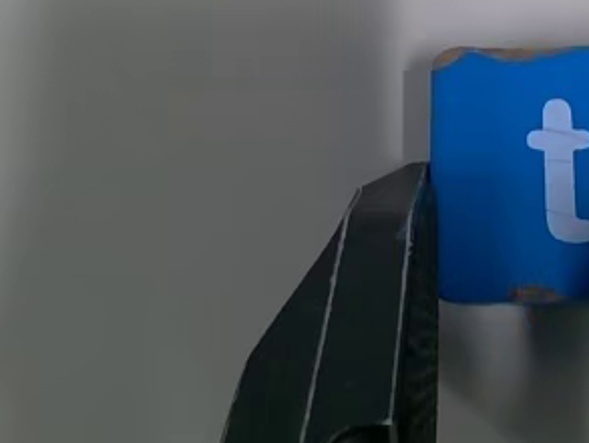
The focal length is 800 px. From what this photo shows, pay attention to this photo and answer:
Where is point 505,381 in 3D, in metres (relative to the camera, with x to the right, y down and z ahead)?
(0.028, 0.021, 0.104)

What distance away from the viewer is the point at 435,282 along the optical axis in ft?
0.29

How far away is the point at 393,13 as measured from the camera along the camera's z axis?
11.7 centimetres

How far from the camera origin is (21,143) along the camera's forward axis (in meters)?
0.12

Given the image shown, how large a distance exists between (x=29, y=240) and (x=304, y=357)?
0.07m

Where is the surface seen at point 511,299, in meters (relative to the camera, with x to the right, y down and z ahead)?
(0.025, 0.009, 0.092)

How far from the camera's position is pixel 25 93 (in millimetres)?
124

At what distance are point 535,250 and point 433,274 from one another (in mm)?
13

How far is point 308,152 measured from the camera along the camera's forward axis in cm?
11.5

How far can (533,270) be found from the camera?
0.09 m

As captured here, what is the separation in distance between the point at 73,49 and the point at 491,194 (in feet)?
0.23

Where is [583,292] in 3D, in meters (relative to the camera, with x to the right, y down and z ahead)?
(0.033, 0.008, 0.090)

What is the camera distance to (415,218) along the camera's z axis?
0.264 feet

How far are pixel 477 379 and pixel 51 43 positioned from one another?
8.0cm

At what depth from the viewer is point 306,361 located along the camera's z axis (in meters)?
0.07

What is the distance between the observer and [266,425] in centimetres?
6.4
